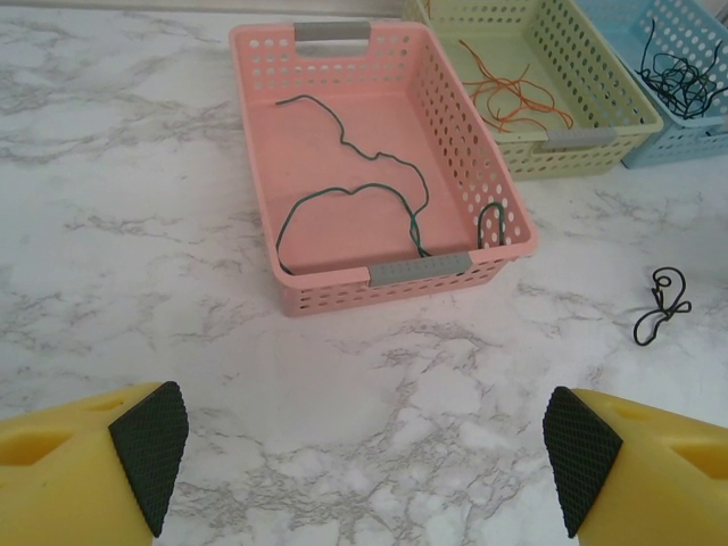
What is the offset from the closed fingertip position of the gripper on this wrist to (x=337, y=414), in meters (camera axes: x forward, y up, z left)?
(0.246, -0.080, 0.020)

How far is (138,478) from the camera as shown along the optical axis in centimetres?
7.7

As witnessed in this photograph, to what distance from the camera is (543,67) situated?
598 mm

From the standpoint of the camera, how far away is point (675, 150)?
0.520 m

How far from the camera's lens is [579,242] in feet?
1.528

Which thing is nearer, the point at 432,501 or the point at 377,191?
the point at 432,501

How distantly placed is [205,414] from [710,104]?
2.382 ft

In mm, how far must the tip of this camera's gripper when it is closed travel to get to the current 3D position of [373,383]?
269

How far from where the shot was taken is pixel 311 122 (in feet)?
1.603

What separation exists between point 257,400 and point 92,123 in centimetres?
33.5

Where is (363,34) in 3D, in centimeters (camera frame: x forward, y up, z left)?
(46.1, 24.8, -0.2)

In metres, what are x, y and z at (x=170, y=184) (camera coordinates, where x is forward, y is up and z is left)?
(0.424, 0.084, 0.184)

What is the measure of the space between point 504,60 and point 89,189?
53.1 cm

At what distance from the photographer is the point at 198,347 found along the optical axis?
0.351 m

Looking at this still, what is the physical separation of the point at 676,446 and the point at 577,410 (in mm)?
16

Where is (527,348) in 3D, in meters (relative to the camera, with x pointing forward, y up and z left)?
(0.394, -0.068, -0.147)

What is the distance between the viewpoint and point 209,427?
0.323 meters

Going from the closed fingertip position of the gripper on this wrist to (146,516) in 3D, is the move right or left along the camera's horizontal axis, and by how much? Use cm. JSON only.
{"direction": "left", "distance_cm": 4.1}

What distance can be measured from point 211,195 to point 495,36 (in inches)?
18.47

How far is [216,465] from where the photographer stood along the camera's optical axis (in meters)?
0.311

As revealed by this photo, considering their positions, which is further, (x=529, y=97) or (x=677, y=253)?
(x=529, y=97)

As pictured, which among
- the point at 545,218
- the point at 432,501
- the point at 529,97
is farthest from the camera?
the point at 529,97

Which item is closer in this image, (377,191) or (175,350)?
(175,350)

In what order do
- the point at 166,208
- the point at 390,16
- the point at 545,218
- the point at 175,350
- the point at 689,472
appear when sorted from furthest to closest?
the point at 390,16 > the point at 545,218 > the point at 166,208 > the point at 175,350 > the point at 689,472

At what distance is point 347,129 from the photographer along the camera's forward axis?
491mm

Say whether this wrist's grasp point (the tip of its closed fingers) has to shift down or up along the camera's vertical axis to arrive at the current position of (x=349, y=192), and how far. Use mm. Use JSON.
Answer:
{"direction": "up", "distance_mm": 105}

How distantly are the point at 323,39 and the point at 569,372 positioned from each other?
402 millimetres
